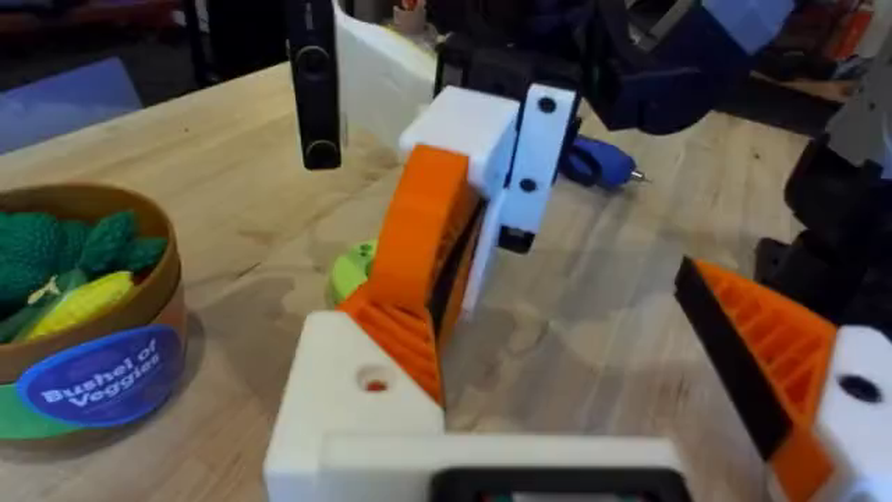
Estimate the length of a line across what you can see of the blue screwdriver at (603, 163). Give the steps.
Actual span ≈ 4.8 cm
Edge pixels: (596, 184), (611, 144)
Span in the image = sqrt((611 - 596)^2 + (184 - 144)^2) = 43 px
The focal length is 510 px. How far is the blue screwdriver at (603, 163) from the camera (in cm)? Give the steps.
Distance = focal length * actual span / span in the image = 510 * 4.8 / 43 = 56.9 cm
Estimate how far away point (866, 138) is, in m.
0.326
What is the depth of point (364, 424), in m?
0.096
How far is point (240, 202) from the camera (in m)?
0.491
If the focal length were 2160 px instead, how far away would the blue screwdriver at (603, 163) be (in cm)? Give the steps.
Distance = focal length * actual span / span in the image = 2160 * 4.8 / 43 = 241.1 cm
